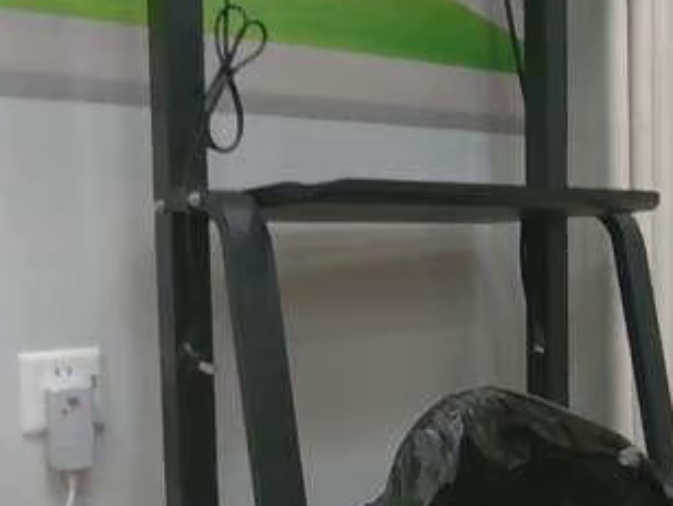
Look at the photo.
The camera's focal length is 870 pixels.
Comparing the wall outlet at 33,384 and point 237,213, the more distant object is the wall outlet at 33,384.
Point 128,204 lies at roughly 94.4cm from the camera.
Seen from the camera, point 538,338 lies at a depth of 112.3cm.
